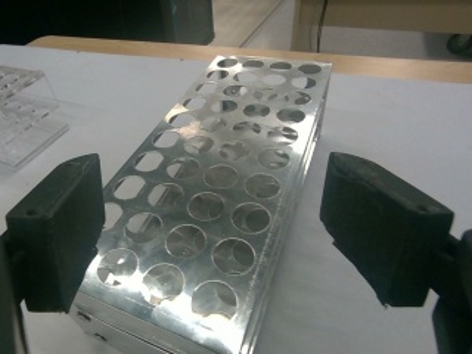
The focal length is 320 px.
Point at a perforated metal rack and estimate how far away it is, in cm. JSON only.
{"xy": [202, 191], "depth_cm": 17.6}
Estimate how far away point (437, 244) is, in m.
0.070
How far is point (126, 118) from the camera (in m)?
0.378
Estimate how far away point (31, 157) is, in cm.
33.9
